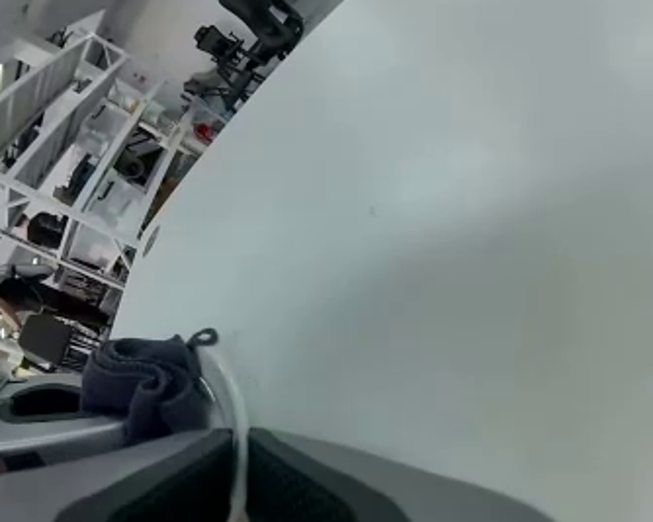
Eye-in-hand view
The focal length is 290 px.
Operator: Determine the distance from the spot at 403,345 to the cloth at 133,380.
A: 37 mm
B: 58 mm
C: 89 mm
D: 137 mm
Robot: D
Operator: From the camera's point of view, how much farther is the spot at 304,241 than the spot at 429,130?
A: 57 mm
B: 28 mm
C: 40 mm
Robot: B
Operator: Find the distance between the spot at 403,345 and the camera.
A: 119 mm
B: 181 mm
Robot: A
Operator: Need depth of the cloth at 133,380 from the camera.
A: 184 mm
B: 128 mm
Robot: B
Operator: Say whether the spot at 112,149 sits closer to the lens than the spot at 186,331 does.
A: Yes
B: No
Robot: B
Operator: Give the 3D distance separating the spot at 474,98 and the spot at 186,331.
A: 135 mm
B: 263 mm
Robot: B
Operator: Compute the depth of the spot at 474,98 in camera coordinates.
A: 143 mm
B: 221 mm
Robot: A
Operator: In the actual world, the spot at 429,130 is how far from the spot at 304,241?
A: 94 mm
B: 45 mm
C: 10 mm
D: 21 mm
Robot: A
